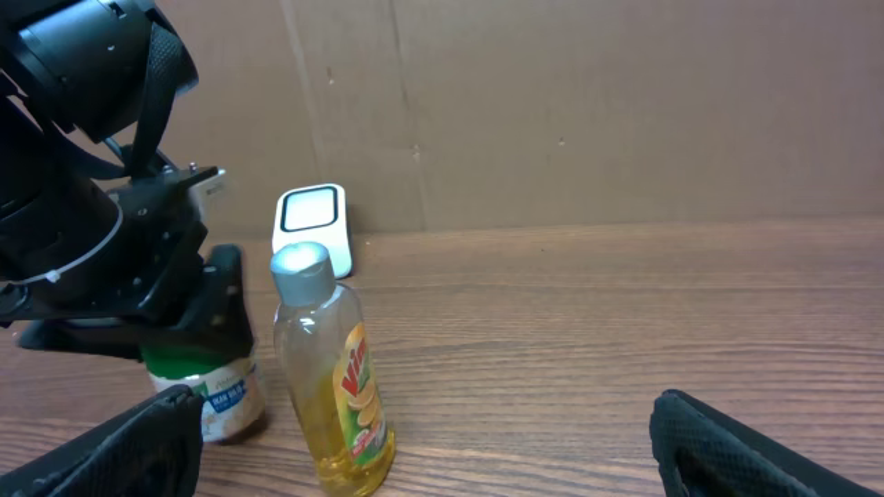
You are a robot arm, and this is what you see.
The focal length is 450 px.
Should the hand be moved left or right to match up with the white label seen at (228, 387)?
My answer: left.

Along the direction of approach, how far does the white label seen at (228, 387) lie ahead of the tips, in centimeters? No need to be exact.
Roughly 16 centimeters.

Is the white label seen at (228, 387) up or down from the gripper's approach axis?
It's down in the gripper's frame.

